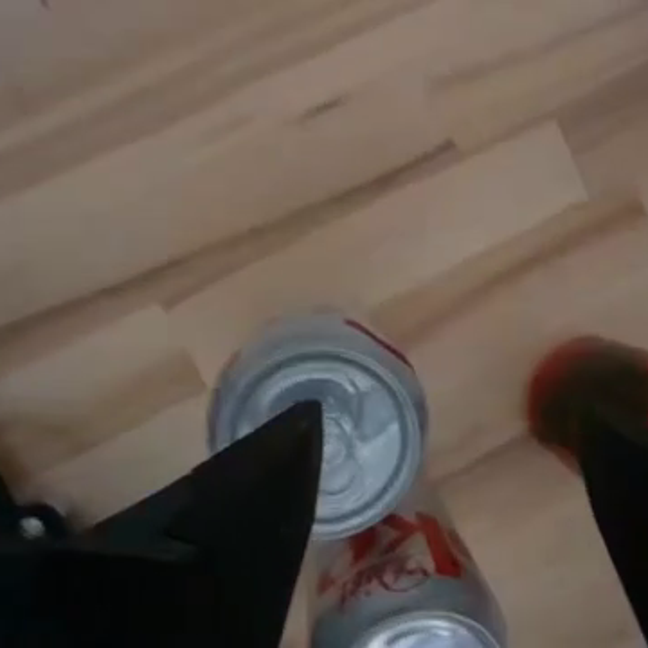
Does the silver can near column 373, row 425 lie to the right of the claw here?
Answer: No
If we drive the gripper forward 0.03 m, do the fingertips go past the point where they'd be even with the silver can near column 373, row 425?
Answer: No
